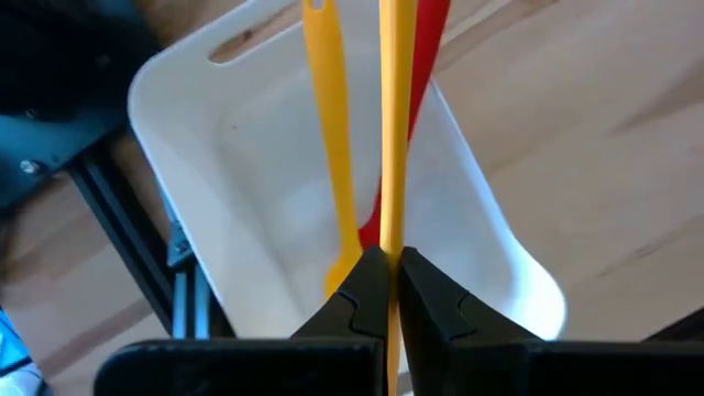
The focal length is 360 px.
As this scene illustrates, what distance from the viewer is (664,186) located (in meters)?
0.22

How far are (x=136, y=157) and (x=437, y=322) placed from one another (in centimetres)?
25.9

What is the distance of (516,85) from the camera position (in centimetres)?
22.5

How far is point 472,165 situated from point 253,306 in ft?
0.51

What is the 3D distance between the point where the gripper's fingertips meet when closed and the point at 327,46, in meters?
0.11

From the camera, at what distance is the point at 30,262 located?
0.26m

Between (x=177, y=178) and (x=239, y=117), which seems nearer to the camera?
(x=177, y=178)

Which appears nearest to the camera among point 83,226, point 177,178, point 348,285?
point 348,285

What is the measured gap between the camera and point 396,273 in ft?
0.28

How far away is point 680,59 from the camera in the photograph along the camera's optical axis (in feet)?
0.70

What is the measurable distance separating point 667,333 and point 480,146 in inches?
6.61

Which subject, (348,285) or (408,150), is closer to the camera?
(348,285)

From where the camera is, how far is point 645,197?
0.725 ft

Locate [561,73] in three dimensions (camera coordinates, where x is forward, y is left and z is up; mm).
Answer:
(222, -130, 80)

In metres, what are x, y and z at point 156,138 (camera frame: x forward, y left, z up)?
(0.177, 0.099, 0.031)

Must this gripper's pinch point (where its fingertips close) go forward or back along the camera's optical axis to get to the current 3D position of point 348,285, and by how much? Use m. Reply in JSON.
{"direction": "back", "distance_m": 0.034}

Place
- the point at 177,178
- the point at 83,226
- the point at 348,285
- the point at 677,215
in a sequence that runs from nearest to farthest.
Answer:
the point at 348,285 < the point at 177,178 < the point at 677,215 < the point at 83,226

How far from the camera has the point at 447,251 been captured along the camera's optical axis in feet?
0.76

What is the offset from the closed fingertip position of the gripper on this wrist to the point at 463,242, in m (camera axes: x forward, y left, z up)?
(0.122, -0.061, -0.008)

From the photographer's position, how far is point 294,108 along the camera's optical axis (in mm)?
236

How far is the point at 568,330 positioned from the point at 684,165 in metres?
0.12

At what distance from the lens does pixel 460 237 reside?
0.23 metres

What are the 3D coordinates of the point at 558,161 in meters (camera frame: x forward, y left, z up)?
(0.225, -0.129, 0.025)

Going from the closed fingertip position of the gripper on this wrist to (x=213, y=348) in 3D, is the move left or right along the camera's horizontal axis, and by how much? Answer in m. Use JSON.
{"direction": "left", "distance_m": 0.024}

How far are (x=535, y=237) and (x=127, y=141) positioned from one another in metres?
0.29

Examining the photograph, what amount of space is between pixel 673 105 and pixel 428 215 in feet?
0.54

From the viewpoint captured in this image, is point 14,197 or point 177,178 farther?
point 14,197
